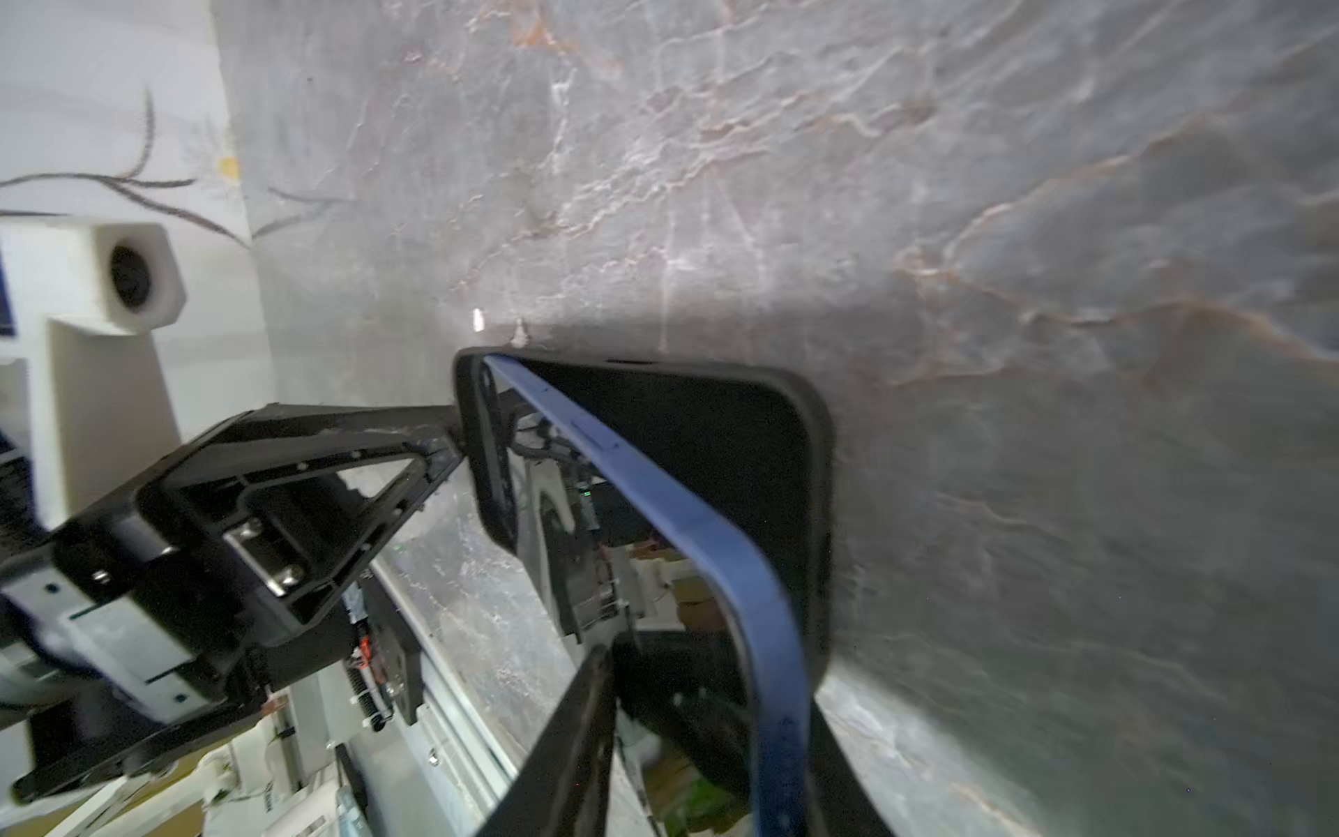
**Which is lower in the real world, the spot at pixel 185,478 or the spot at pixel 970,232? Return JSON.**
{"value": "spot at pixel 970,232"}

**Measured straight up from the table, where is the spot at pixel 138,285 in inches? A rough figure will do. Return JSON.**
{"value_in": 3}

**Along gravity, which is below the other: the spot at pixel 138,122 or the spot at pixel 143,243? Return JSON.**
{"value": "spot at pixel 138,122"}

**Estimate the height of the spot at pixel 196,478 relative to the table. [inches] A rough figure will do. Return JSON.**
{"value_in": 3}

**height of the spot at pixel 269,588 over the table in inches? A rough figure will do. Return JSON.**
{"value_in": 3}

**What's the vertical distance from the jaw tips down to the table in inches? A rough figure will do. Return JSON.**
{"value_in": 1}

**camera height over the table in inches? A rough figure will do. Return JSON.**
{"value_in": 4}

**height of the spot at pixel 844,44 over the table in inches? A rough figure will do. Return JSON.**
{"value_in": 0}

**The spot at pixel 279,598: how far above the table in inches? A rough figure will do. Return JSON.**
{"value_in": 3}

